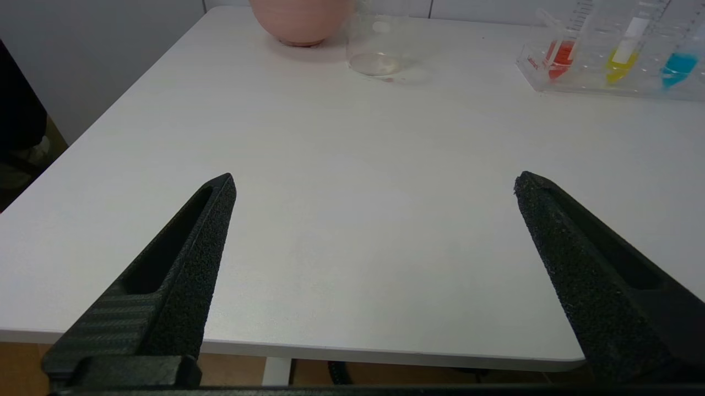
Let me know the depth of the spot at (124,181). (in inches) Roughly is fine. Just the number.
Answer:
12
Let me know the depth of the spot at (320,111). (in inches) Roughly is fine. Just the number.
Answer:
15
Let me know the depth of the spot at (348,93). (in inches) Roughly is fine. Just the number.
Answer:
17
Let me know the depth of the spot at (33,231). (in inches) Roughly is fine. Just the number.
Answer:
10
Let me know the depth of the spot at (603,150). (in inches) Roughly is fine. Just the number.
Answer:
14
Let me know the depth of the spot at (45,96). (in inches) Roughly is fine. Just the number.
Answer:
31
how far apart the spot at (45,96) and the spot at (320,111)
(in inches) Roughly is fine. Just the number.
Answer:
30
So how far away from us is the spot at (133,234) in this picture? (in inches) Roughly is fine. Just the number.
Answer:
10
